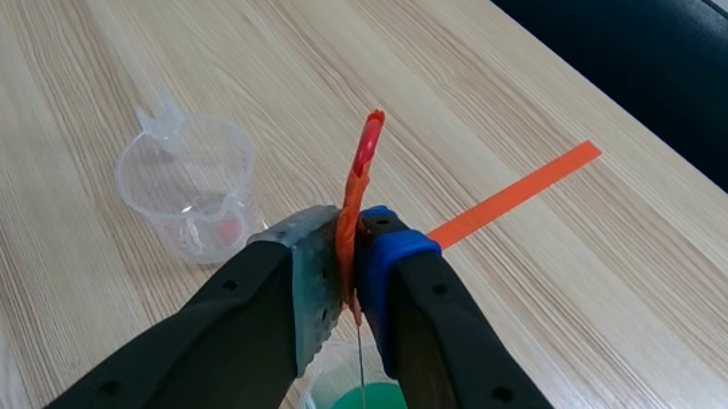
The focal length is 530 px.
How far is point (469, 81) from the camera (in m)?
0.54
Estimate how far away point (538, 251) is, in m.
0.44
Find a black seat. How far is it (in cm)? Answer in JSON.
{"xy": [679, 63], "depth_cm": 52.2}
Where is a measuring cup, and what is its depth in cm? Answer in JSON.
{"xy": [184, 173], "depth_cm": 46.1}
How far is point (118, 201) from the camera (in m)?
0.44
